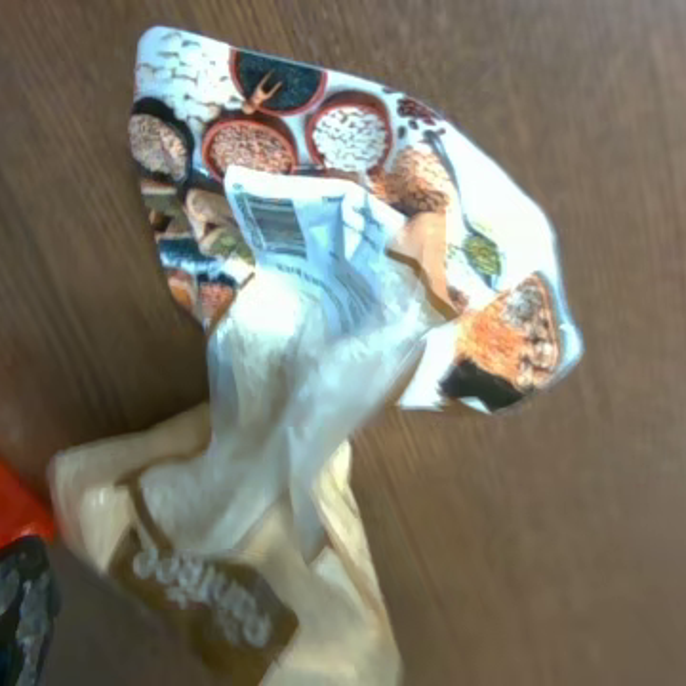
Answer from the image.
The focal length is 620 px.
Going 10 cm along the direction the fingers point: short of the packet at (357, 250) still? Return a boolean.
false
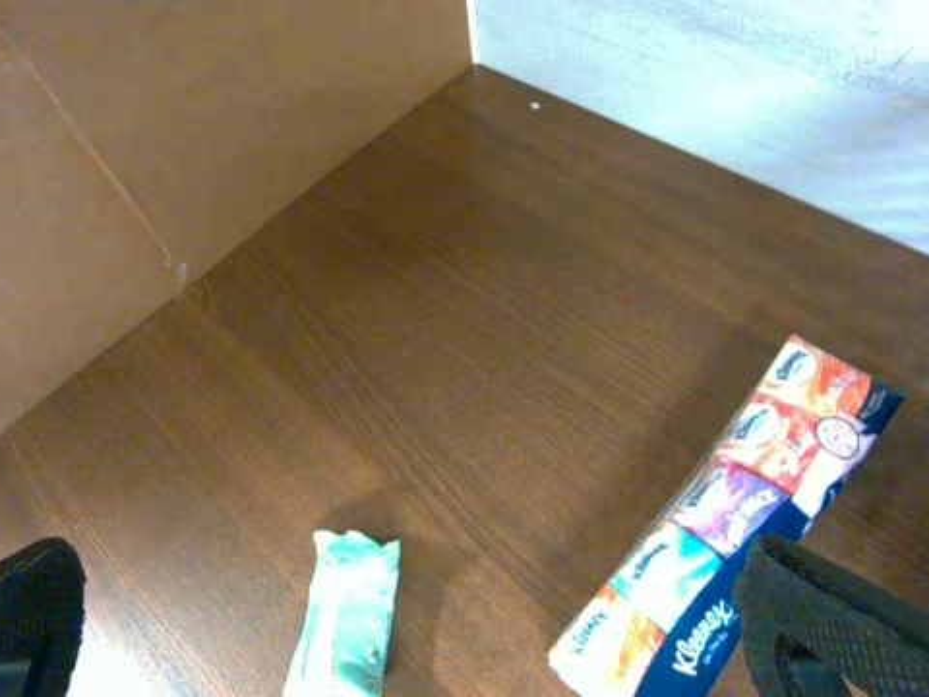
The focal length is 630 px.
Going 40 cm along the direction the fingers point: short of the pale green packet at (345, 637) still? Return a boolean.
false
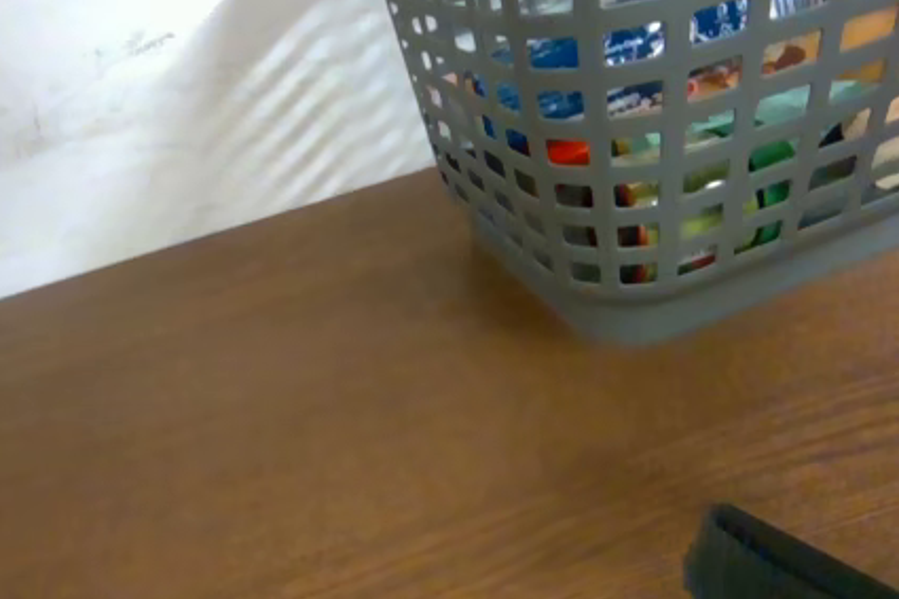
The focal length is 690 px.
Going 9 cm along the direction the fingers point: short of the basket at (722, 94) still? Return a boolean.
true
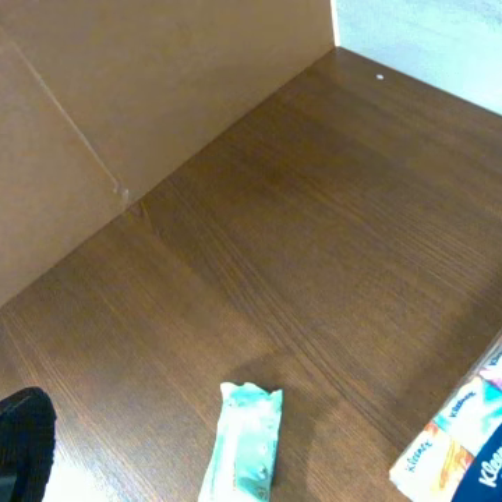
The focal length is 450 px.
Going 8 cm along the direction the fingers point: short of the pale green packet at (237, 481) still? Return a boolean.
true
